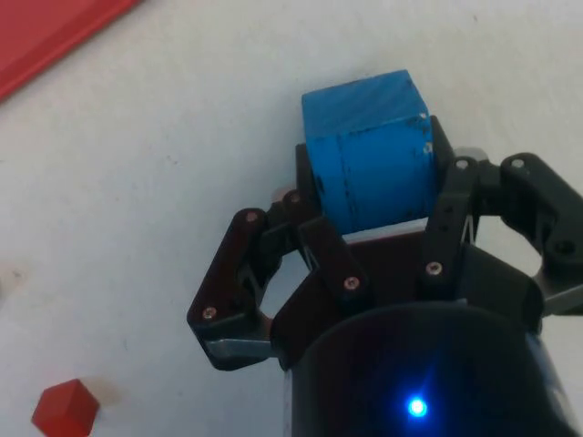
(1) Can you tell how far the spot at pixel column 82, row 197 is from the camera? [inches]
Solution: Around 12.3 inches.
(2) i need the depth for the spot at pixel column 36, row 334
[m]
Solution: Approximately 0.365 metres.
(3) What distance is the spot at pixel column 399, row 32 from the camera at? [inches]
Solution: It's roughly 10.9 inches from the lens.
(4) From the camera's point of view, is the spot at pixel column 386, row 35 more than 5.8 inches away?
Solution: yep
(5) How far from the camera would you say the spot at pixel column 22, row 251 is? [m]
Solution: About 0.330 metres.
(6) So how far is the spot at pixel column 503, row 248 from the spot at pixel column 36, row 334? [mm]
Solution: That's roughly 306 millimetres.
